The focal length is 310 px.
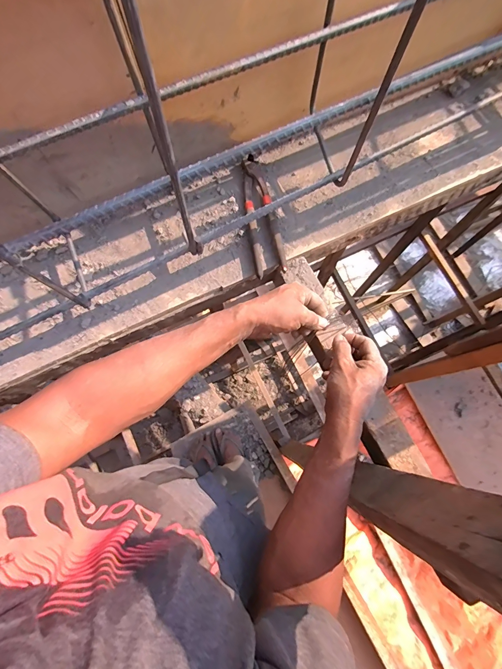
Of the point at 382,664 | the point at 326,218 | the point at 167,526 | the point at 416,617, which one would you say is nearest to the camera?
the point at 167,526

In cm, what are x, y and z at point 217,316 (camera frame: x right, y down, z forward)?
(-4.2, -2.3, 39.3)

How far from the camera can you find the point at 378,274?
86.03 inches

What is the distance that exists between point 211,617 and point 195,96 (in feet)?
1.83

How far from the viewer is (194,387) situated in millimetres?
1508

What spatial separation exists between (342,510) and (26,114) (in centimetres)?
58.3

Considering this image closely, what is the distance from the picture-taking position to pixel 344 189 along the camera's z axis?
20.80 inches

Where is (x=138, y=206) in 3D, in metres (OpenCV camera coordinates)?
(-0.187, -0.214, 0.521)

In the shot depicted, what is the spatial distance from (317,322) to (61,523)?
35.7 centimetres

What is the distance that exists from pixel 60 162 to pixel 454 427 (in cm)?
166.8

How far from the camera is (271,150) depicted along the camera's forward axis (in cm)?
54.6

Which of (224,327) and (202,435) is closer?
(224,327)

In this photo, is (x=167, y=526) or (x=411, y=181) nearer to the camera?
(x=167, y=526)

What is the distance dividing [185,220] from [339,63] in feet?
1.14

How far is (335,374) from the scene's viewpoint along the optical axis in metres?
0.40

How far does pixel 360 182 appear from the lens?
1.755 ft

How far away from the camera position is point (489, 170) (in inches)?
21.12

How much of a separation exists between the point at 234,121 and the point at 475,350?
2.739 feet

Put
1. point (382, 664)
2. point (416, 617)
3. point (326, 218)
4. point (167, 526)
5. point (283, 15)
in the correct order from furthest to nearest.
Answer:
point (416, 617) > point (382, 664) > point (326, 218) > point (283, 15) > point (167, 526)

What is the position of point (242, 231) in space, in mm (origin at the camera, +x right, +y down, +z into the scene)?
(-14, -166, 505)

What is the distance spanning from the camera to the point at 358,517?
143.5cm

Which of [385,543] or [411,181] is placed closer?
[411,181]

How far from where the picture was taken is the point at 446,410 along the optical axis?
56.47 inches
